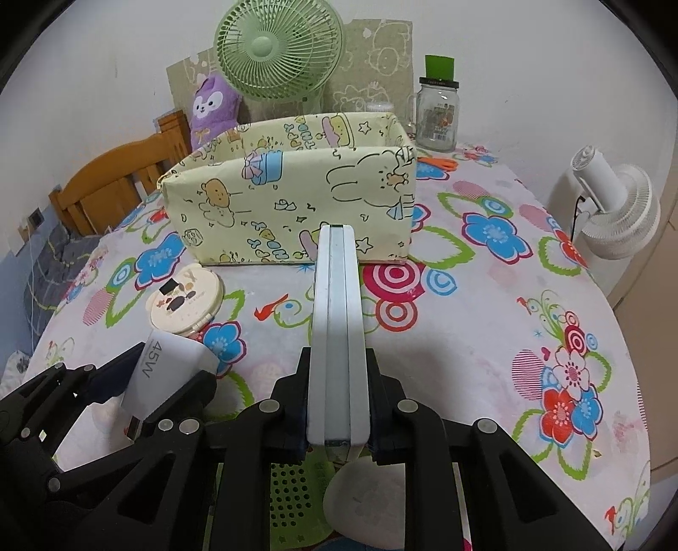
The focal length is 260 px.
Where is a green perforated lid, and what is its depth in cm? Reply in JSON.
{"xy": [296, 499], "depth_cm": 9.7}
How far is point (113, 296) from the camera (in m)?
0.220
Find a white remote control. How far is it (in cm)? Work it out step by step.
Location: (337, 334)
Edge pixels: (311, 342), (365, 343)
Size in the image = √((365 − 311)² + (343 − 342)²) = 54 px
Actual size ≈ 2.0 cm
Depth = focal length × actual size ÷ size in the image = 260 × 2.0 ÷ 54 = 9.6 cm
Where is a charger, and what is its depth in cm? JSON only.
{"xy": [168, 373], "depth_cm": 11.3}
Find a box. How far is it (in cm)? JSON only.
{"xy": [296, 208], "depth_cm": 17.0}
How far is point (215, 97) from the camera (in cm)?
40.1
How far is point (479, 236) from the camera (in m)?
0.228
